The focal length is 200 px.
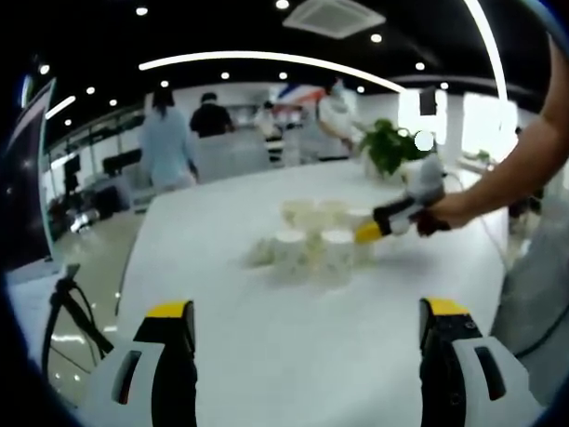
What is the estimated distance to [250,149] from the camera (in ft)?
3.792

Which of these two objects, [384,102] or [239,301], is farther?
[384,102]

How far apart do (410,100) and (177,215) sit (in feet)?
20.782

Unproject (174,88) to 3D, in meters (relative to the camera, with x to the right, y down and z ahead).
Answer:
(-2.742, -3.007, 3.552)

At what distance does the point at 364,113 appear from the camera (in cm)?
554.6

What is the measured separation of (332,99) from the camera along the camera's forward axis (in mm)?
1625

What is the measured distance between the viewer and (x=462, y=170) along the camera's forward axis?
1.260 meters

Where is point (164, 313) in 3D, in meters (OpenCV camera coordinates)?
(-0.069, 0.054, 0.085)

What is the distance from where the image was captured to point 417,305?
0.233 metres

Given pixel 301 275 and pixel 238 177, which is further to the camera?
pixel 238 177

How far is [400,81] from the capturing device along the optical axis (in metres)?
3.913

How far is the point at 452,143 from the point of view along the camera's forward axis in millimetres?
3550

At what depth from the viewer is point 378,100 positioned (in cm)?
500.9

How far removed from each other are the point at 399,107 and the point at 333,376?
648.2 cm

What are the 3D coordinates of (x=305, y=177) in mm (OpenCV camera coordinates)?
(104, -182, 978)

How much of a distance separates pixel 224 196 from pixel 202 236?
314 mm

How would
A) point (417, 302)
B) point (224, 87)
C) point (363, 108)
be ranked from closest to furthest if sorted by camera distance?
point (417, 302) → point (224, 87) → point (363, 108)

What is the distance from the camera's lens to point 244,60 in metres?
3.912

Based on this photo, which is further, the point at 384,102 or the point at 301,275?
the point at 384,102

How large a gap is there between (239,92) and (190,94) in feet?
4.201

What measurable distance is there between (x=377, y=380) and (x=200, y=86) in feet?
17.816

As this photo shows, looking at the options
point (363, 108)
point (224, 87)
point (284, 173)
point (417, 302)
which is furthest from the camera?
point (363, 108)

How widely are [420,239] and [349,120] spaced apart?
1530mm
